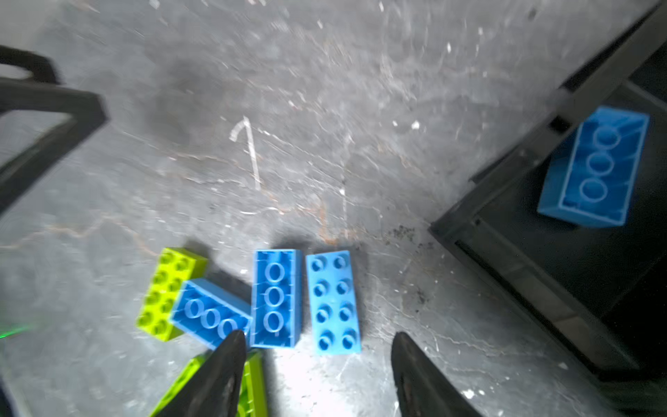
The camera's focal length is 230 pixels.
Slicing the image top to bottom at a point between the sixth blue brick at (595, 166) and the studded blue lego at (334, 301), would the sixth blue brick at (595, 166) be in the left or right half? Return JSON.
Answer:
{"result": "right"}
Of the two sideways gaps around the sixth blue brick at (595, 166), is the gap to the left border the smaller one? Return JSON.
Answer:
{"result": "no"}
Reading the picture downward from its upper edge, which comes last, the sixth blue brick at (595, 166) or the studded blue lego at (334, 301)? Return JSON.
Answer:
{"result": "the studded blue lego"}
